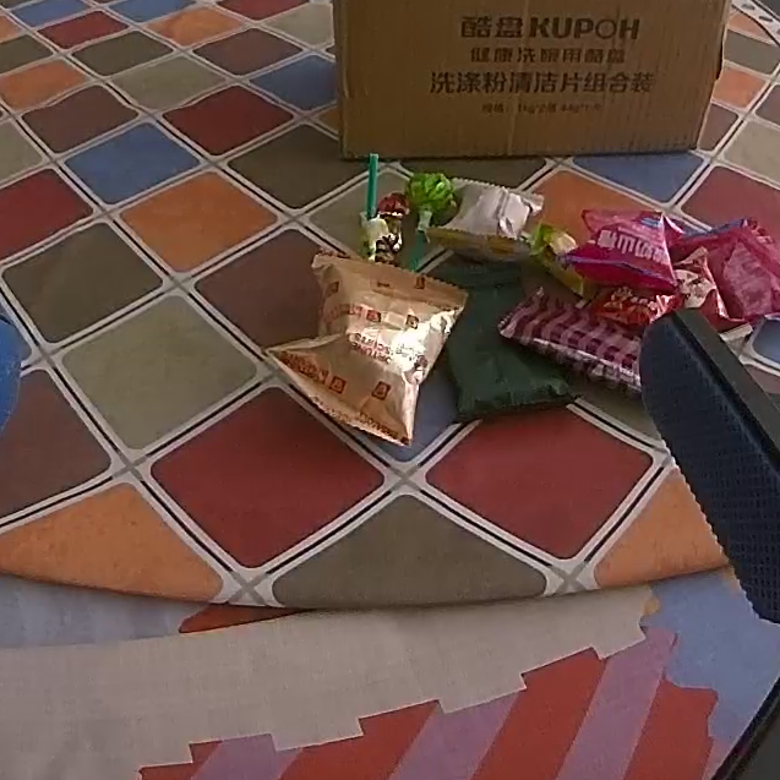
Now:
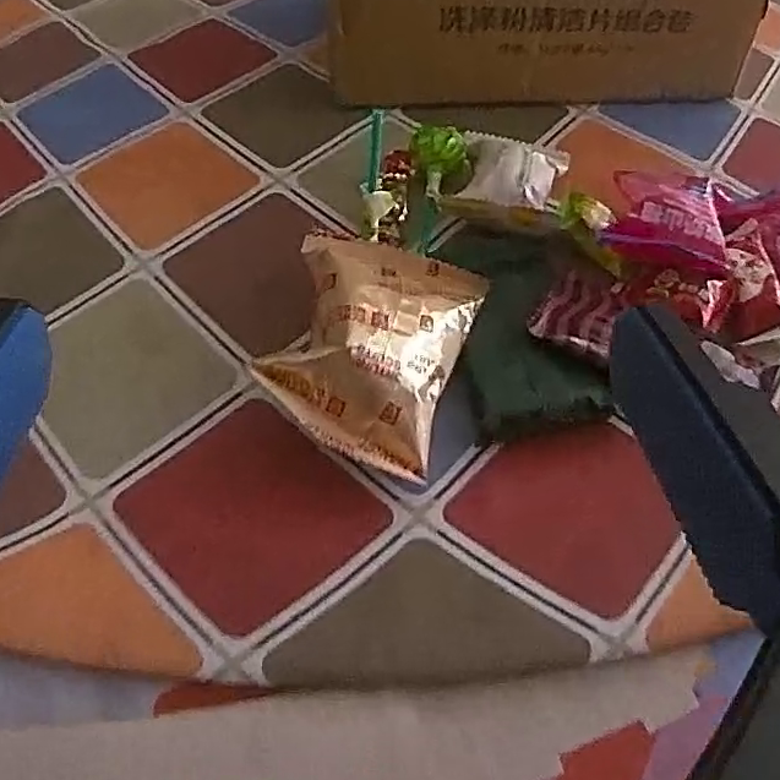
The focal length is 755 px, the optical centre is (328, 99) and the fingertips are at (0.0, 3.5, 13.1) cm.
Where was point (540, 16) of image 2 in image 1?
[518, 79]
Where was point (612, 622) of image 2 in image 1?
[566, 561]
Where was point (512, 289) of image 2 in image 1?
[488, 302]
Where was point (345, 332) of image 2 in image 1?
[345, 324]
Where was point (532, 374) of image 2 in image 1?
[501, 367]
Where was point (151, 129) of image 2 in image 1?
[184, 176]
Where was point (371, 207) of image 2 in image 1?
[369, 232]
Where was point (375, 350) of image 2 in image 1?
[369, 337]
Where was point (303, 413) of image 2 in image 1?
[310, 391]
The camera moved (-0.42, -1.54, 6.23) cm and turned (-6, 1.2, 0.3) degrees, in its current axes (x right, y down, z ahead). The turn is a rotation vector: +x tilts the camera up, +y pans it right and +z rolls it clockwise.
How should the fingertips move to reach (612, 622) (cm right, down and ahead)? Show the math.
Match in image 1: (566, 561)
Lens distortion: too large to triangulate
Depth ≈ 16.6 cm
Right of the camera ≈ 8.1 cm
Down from the camera ≈ 14.9 cm
From the fingertips = (right, down, depth) − fingertips = (8.1, 14.9, 16.6) − (0.0, 3.5, 13.1) = (8.1, 11.4, 3.5) cm
Is that point where the fingertips would close? no
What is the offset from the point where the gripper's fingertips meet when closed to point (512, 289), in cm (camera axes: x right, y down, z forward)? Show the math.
Match in image 1: (488, 302)
Lens distortion: small
With the camera's turn undone = (488, 302) rotated by (6, -1.2, -0.3) degrees = (469, 218)
Shift in y = 218 − 289 = -71 px
Pixels from centre = 218 − 99 = 119 px
Depth = (focal length × move down − pixels from centre × move ahead) ÷ shift = (755 × (-1.54) − 119 × 6.23) ÷ (-71) = (-1162.7 − 741.37) ÷ (-71) = -1904.07 ÷ (-71) = 26.8 cm
Right of the camera ≈ 6.8 cm
Down from the camera ≈ 7.0 cm
From the fingertips = (right, down, depth) − fingertips = (6.8, 7.0, 26.8) − (0.0, 3.5, 13.1) = (6.8, 3.5, 13.7) cm
Is that point where the fingertips would close? no
